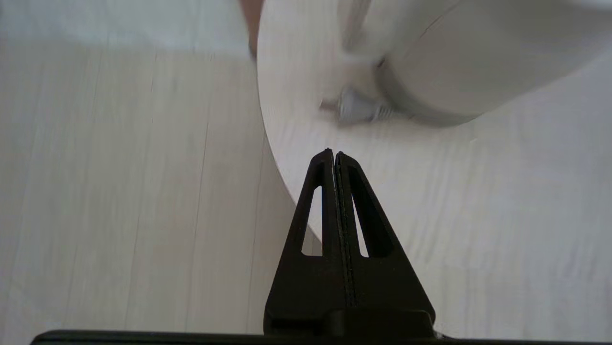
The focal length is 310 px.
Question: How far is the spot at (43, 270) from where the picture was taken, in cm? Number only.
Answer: 104.6

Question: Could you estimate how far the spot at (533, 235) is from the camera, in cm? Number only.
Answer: 32.9

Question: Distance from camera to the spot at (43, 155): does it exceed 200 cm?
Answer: no

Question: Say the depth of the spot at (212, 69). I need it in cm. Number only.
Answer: 110.2

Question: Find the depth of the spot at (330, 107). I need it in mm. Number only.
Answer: 329

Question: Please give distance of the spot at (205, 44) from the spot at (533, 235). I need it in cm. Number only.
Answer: 112.3

